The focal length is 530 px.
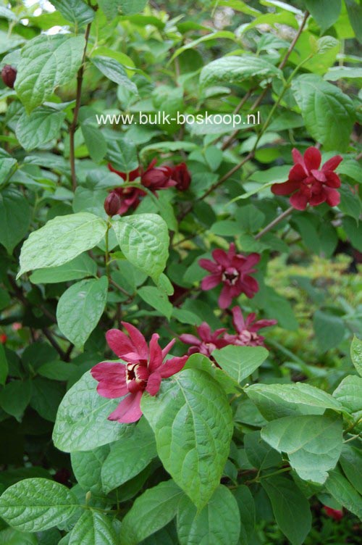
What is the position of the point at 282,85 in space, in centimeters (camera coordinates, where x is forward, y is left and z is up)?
(101, -19, 35)

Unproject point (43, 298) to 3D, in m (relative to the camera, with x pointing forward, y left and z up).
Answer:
(1.11, 0.29, -0.05)

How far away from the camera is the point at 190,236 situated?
128cm

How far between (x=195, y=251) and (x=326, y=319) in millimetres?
452

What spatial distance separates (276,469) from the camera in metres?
0.76

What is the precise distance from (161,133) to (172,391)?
77 cm

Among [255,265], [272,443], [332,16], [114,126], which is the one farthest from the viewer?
[114,126]

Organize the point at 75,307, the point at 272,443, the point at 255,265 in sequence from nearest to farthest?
the point at 272,443
the point at 75,307
the point at 255,265

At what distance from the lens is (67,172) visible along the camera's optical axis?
994mm

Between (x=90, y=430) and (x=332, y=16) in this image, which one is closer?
(x=90, y=430)

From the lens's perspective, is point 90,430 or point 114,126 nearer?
point 90,430

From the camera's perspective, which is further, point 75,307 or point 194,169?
point 194,169

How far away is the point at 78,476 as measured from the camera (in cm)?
65

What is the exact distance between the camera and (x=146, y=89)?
1.24 metres

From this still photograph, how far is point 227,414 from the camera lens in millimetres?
548

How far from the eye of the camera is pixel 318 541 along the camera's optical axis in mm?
1402

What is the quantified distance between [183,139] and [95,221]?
2.30 ft

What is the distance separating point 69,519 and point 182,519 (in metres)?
0.15

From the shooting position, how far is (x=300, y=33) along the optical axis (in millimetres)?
999

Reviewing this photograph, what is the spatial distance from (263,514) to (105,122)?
84 cm

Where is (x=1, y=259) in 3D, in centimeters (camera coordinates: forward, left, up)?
(96, 32, 2)

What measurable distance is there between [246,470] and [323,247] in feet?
2.12

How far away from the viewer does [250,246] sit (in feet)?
3.38
